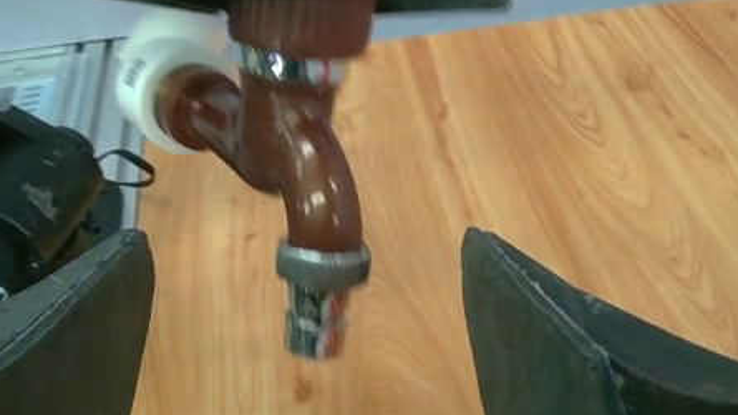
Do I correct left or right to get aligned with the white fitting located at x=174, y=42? Left.
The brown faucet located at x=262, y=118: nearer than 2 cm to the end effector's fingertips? No.
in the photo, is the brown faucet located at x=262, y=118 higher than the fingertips Yes.
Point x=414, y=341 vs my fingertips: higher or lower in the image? Lower.
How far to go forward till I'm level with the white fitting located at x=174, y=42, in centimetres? 9.5 cm.
